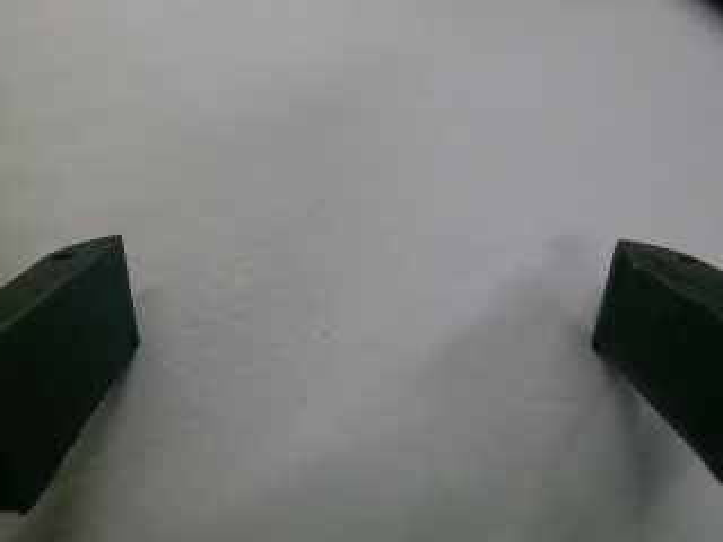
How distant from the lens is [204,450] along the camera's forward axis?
8.8 cm

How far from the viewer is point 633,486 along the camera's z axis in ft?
0.299

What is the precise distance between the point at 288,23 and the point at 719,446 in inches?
5.15

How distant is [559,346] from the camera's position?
101mm

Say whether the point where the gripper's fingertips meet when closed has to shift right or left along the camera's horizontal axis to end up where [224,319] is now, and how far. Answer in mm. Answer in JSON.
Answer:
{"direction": "left", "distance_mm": 32}

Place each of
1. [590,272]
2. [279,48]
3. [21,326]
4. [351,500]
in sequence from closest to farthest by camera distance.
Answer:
[21,326] → [351,500] → [590,272] → [279,48]

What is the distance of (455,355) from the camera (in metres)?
0.099

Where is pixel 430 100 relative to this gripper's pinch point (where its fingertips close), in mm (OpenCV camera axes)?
(14, -45, 13)

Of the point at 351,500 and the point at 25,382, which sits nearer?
the point at 25,382

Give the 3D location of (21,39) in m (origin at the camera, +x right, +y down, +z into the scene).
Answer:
(-0.090, -0.062, 0.124)

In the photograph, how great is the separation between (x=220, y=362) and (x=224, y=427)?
1.3 centimetres

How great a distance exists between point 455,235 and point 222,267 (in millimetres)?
51

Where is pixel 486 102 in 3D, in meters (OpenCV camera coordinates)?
(0.032, -0.043, 0.127)

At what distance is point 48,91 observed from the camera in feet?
0.388

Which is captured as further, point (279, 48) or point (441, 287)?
point (279, 48)

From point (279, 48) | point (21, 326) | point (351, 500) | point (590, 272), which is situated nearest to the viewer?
point (21, 326)

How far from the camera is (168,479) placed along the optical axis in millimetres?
86

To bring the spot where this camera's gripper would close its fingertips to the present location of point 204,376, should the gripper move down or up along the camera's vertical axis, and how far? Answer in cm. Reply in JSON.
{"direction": "down", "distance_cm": 1.8}

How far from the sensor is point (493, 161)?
0.391ft

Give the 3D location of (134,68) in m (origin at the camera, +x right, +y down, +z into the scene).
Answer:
(-0.059, -0.052, 0.123)

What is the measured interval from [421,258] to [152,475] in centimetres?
6.7

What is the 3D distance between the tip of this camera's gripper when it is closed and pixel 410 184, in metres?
0.024

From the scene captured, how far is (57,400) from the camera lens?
6.5 centimetres

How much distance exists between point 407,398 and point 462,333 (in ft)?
0.058

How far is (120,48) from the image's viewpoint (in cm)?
12.5

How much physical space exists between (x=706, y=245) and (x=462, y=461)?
0.076m
